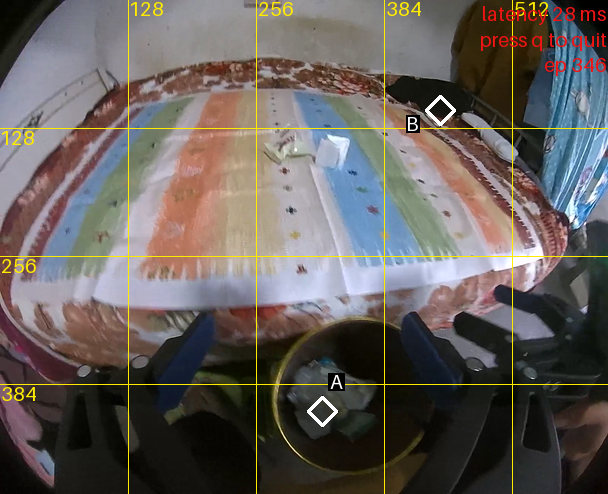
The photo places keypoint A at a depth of 15 inches.
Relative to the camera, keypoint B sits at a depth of 36 inches.
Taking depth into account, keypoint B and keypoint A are 54 inches apart.
